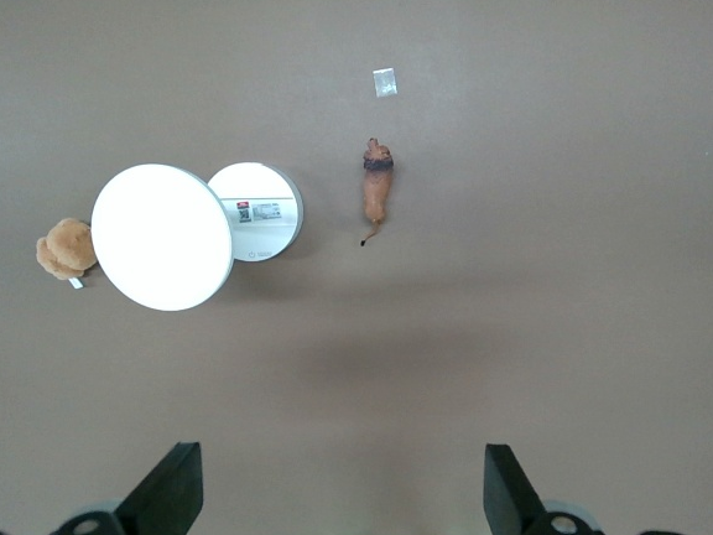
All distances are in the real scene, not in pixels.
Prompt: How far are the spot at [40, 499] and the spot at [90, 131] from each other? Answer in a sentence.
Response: The vector from the spot at [40, 499] to the spot at [90, 131] has a length of 54.0 centimetres.

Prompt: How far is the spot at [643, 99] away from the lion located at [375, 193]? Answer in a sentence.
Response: Between the spot at [643, 99] and the lion located at [375, 193], the distance is 33.6 centimetres.

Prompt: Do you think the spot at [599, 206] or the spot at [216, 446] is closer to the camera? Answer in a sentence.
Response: Between the spot at [599, 206] and the spot at [216, 446], the lens is nearest to the spot at [599, 206].

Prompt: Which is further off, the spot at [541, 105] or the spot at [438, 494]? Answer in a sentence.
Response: Measured from the camera, the farther of the spot at [541, 105] and the spot at [438, 494] is the spot at [438, 494].

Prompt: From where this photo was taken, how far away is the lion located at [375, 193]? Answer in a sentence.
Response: The range from the camera to the lion located at [375, 193] is 54.5 centimetres.

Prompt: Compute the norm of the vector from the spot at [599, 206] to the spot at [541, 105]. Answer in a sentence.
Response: The actual distance between the spot at [599, 206] and the spot at [541, 105] is close to 14.2 centimetres.

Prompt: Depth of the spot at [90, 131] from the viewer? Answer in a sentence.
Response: Judging by eye, the spot at [90, 131] is 60.2 centimetres from the camera.

